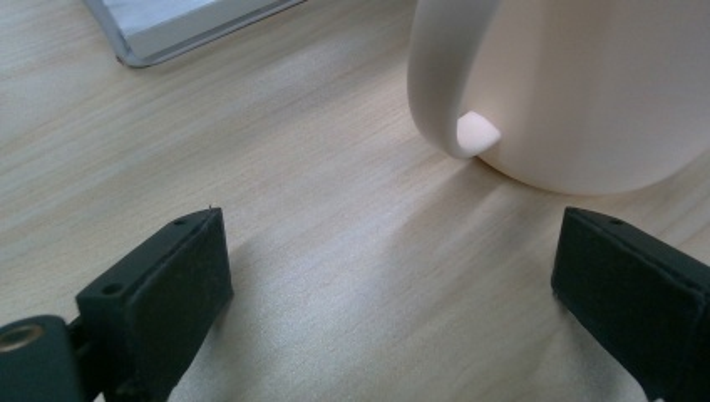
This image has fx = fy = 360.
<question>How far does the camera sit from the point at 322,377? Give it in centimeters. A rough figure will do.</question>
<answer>9</answer>
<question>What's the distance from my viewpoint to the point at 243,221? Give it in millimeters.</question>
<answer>106</answer>
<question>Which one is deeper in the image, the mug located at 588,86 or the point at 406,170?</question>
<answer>point at 406,170</answer>
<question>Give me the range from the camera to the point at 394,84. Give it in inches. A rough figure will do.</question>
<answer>5</answer>
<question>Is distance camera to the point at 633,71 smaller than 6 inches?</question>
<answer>Yep</answer>
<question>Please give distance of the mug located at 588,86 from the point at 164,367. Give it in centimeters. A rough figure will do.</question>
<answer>10</answer>
